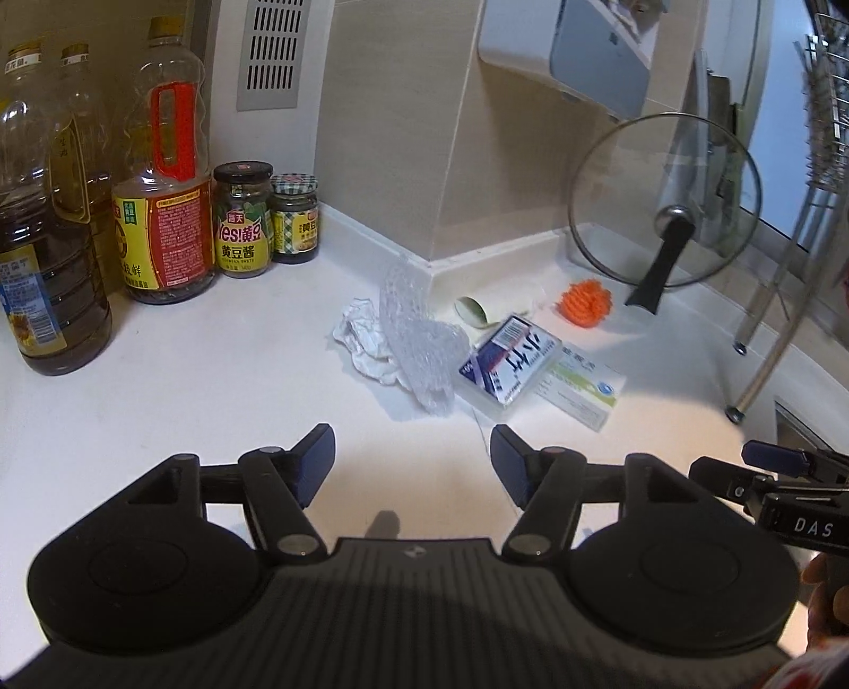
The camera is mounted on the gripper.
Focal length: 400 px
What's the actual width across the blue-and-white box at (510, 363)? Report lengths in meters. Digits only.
0.058
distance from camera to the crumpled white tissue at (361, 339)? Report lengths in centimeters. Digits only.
32.2
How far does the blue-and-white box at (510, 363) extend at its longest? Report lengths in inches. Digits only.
3.4
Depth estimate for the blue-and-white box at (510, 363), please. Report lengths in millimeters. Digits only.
306
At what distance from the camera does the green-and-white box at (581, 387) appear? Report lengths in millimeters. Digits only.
324
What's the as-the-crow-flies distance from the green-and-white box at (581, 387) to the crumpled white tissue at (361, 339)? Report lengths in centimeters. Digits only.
19.5
